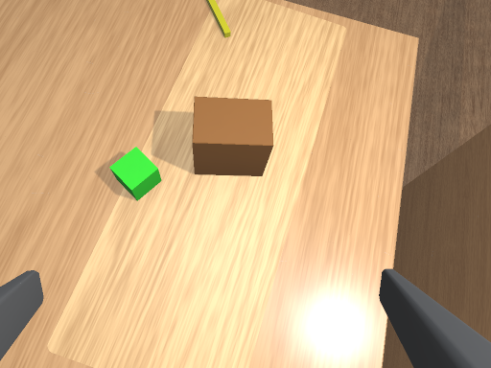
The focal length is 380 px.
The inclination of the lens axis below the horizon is 68 deg.
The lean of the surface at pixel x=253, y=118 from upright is 90 deg.
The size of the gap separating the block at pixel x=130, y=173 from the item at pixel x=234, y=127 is 4.5 cm.
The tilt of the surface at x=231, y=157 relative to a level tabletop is 90 deg.
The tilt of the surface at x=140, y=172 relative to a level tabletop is 0 deg.
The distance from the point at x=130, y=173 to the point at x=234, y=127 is 14.2 cm.
